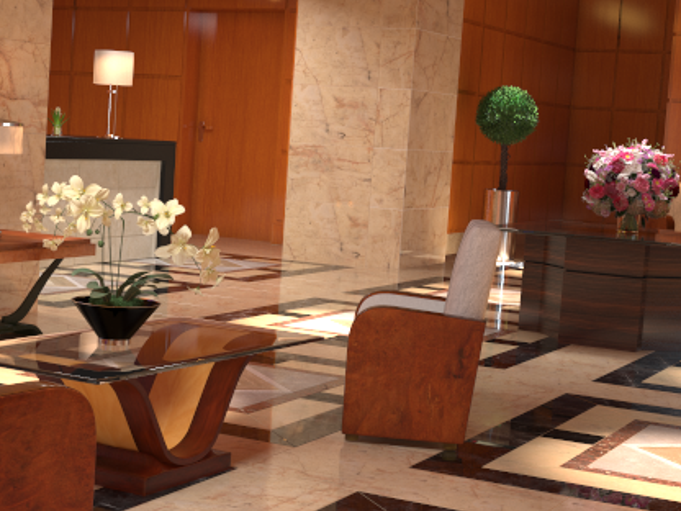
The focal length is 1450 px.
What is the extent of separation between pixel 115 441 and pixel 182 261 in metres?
0.71

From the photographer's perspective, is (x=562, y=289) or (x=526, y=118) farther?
(x=526, y=118)

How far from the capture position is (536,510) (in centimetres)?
538

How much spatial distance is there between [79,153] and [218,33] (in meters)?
5.06

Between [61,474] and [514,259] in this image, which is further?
[514,259]

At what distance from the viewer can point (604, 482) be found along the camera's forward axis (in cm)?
592

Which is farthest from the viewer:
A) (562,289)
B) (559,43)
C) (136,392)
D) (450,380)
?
(559,43)

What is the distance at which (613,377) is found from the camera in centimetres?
866

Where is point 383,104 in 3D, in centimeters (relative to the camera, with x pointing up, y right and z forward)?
(151, 42, 1463)

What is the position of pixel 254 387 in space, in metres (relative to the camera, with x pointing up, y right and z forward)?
(-0.67, -0.44, 7.43)

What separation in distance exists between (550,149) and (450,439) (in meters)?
14.4

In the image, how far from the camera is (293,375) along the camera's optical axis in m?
7.87

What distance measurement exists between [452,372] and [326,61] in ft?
29.6

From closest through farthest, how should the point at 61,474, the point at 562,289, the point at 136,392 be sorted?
the point at 61,474, the point at 136,392, the point at 562,289

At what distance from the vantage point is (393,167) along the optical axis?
14621 mm

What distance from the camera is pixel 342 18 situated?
14.8 meters

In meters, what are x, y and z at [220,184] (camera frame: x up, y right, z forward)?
(0.85, -1.44, 17.34)

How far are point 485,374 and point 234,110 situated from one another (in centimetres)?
935

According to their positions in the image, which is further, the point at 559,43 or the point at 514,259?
the point at 559,43

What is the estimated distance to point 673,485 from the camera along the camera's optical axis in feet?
19.6

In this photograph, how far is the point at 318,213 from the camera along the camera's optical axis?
14984 millimetres

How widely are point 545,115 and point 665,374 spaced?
36.9 ft

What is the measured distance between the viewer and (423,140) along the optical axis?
1493 centimetres
